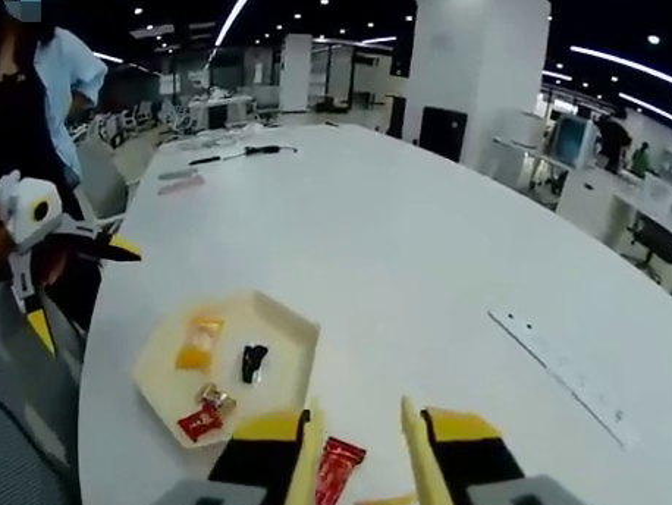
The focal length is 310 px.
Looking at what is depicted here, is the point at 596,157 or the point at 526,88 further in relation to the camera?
the point at 526,88

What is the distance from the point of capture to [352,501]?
0.201 metres

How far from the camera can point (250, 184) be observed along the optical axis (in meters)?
0.833

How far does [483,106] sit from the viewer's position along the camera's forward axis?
93.00 inches

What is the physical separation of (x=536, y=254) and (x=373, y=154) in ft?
2.504

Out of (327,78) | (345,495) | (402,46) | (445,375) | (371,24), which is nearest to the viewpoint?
(345,495)

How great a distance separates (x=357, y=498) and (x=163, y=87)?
24.870 ft

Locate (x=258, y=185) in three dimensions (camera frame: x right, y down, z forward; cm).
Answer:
(-21.4, -18.5, 82.1)

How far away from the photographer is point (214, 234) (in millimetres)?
586

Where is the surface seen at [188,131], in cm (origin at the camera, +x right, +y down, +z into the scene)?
(-260.3, -213.2, 466.8)

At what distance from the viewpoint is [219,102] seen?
4590 millimetres

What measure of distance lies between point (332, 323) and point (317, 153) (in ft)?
2.902

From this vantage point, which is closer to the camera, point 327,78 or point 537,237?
point 537,237

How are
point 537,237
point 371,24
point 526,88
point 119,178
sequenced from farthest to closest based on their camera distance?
point 371,24
point 526,88
point 119,178
point 537,237

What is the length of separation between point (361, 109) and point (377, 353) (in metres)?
7.011

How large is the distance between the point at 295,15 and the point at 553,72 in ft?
18.483

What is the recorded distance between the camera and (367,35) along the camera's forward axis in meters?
5.735

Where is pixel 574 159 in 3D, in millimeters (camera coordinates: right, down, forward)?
(1647, -707, 1625)

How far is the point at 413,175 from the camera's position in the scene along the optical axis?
3.163 feet

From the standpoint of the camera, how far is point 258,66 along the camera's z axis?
5.917 m

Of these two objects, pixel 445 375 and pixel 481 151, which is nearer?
pixel 445 375

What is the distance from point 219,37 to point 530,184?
6689 mm

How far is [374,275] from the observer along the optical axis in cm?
48.6
